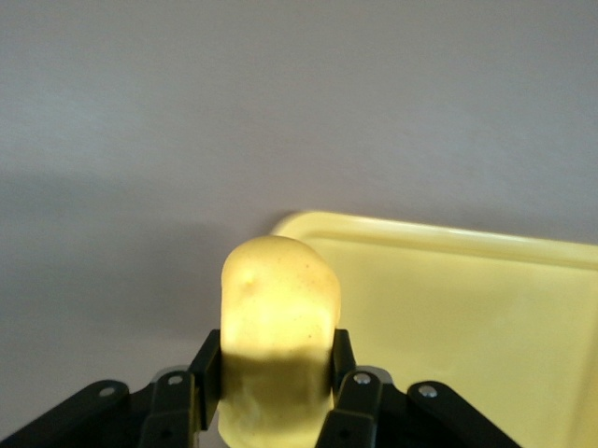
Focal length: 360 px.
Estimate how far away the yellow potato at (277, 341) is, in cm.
13.7
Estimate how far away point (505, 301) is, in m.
0.307
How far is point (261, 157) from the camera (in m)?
0.280
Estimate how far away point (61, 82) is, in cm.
26.1
